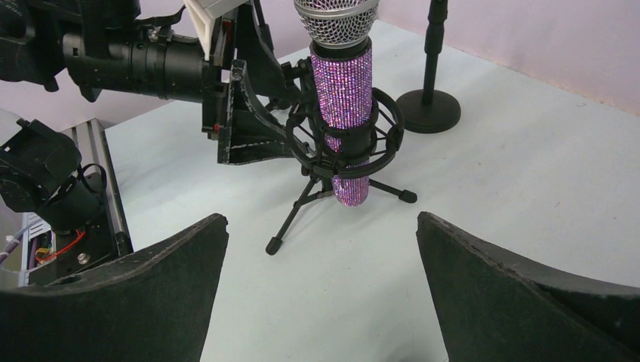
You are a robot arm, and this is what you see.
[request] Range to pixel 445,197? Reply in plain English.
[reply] Close to 418 mm.
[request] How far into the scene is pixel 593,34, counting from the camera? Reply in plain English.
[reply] It's about 498 mm away.
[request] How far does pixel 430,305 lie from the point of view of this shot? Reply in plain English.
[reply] It's roughly 327 mm from the lens.
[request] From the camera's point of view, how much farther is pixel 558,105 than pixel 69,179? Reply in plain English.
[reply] 93 mm more distance.
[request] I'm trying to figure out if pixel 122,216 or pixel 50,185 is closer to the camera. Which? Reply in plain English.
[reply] Should be pixel 50,185.
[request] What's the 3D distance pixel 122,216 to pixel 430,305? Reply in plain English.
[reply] The distance is about 435 mm.
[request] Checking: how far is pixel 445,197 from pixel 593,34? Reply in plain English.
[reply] I'd say 369 mm.
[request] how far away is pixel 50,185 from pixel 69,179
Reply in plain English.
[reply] Around 49 mm.
